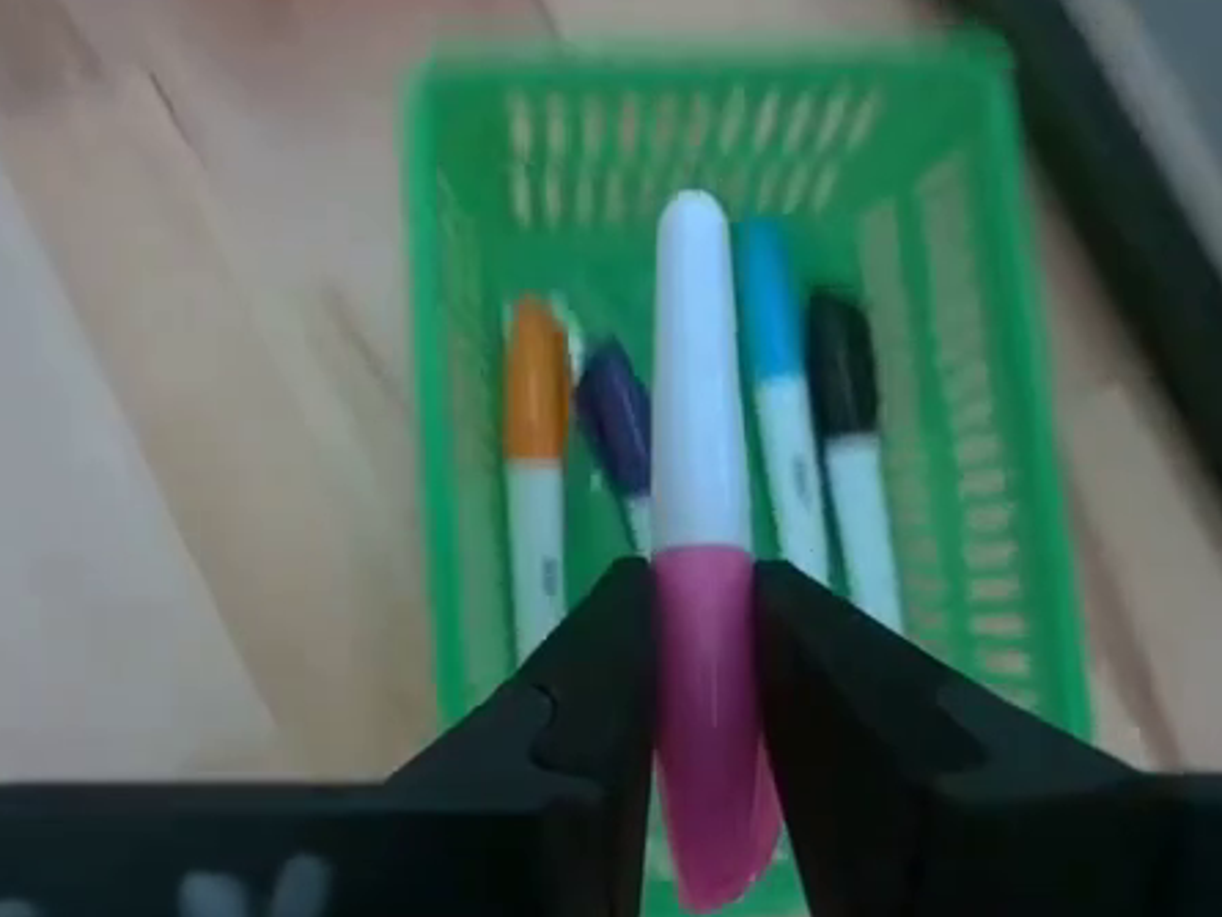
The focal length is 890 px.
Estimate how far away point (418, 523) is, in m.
0.202
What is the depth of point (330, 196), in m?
0.209
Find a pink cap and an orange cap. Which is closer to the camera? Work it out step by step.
Pink cap: pixel (693, 569), depth ≈ 10.1 cm
Orange cap: pixel (534, 388), depth ≈ 19.5 cm
Compare the depths: 10.1 < 19.5
Closer to the camera: pink cap
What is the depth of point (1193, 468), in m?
0.227
